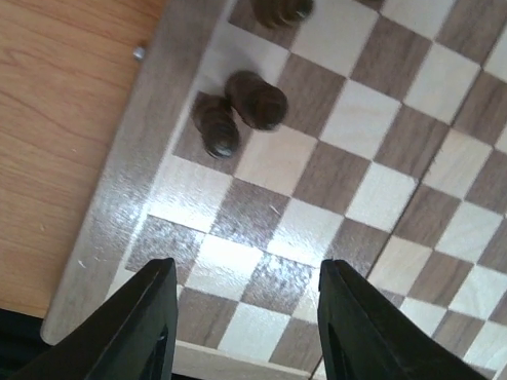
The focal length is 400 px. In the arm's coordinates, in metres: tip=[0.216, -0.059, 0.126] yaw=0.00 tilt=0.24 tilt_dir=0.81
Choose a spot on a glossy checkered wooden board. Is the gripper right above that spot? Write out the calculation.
Glossy checkered wooden board: at (420, 162)
Where the gripper would land: (216, 163)
Gap right in the image ≈ 0.100 m
Gap up in the image ≈ -0.005 m
Image right, in the arm's axes = (cos(yaw), sin(yaw)) = (cos(0.00), sin(0.00)) = (1.000, 0.000)
Image up, in the arm's axes = (-sin(yaw), cos(yaw)) = (0.000, 1.000)
Move = gap right × image right + gap up × image up = 0.100 × (1.000, 0.000) + (-0.005) × (0.000, 1.000) = (0.100, -0.005) m
Goal = tip + move = (0.216, -0.059) + (0.100, -0.005) = (0.316, -0.064) m
Length of the move = √(0.100² + (-0.005)²) = 0.100 m
Lined up (within 0.02 m)? 0.100 ≥ 0.02, so no
